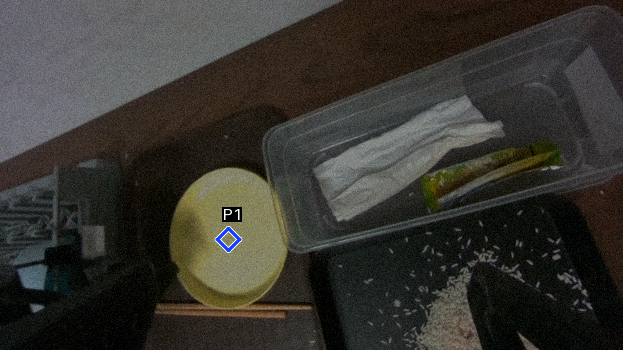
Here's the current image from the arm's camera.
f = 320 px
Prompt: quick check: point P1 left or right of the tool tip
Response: Left.

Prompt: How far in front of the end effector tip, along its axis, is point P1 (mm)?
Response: 290 millimeters.

